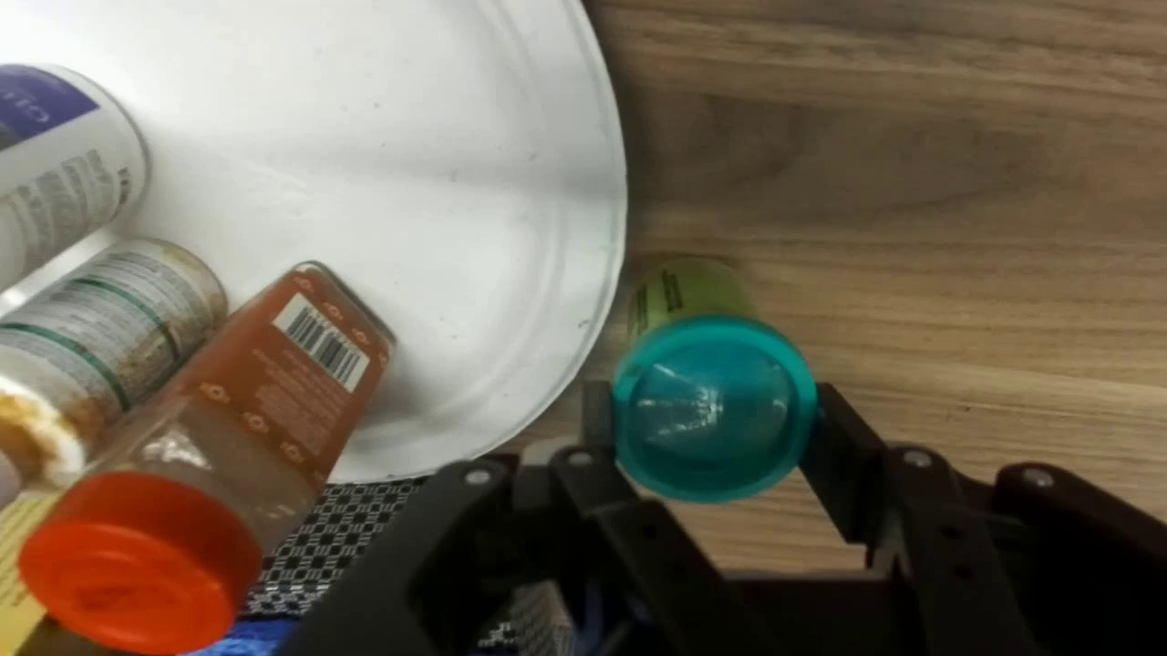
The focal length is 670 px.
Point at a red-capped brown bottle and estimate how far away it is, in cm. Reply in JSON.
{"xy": [305, 364], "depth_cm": 19.0}
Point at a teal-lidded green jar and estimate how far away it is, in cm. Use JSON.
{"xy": [692, 291], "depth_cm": 17.6}
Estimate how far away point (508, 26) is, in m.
0.164
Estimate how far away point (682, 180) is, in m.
0.199
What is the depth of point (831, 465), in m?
0.146
